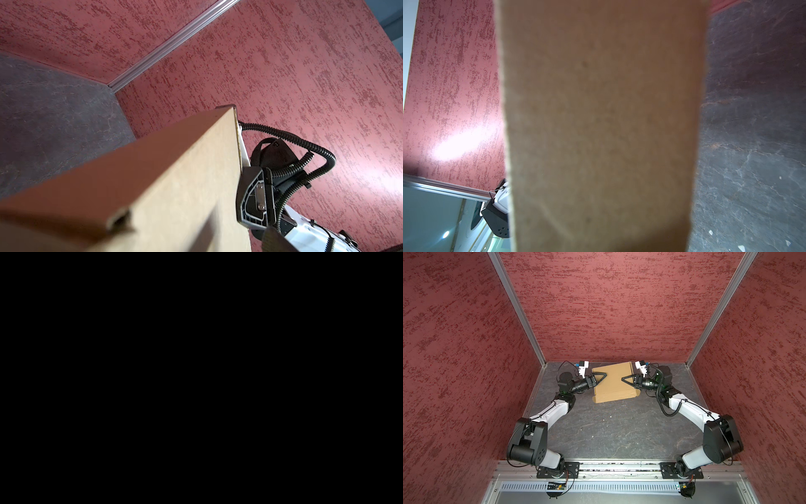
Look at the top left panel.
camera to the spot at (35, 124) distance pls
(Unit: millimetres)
I'd say 356 millimetres.
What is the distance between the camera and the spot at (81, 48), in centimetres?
Roughly 51.9 centimetres.
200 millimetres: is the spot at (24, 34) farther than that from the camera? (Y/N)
Y
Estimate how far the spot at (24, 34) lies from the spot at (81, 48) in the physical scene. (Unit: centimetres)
Somewhere around 14.8 centimetres.
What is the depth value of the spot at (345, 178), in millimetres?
The spot at (345, 178) sits about 750 millimetres away.
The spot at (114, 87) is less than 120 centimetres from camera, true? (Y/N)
Y
